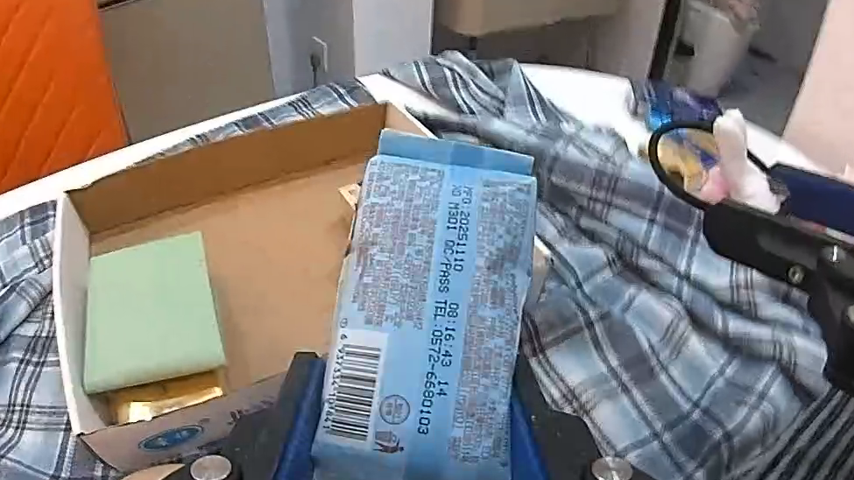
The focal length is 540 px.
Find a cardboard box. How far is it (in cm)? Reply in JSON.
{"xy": [267, 208], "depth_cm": 35.1}
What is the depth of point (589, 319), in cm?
27.5
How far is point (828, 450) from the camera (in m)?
0.171
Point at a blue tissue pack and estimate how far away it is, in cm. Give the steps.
Position in the image: (433, 286)
Endpoints: (337, 305), (518, 330)
Size in the image = √((518 - 337)² + (330 - 305)²) = 183 px
Real size ≈ 3.7 cm
Distance = focal length × real size / size in the image = 540 × 3.7 / 183 = 10.9 cm
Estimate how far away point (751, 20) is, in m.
1.897
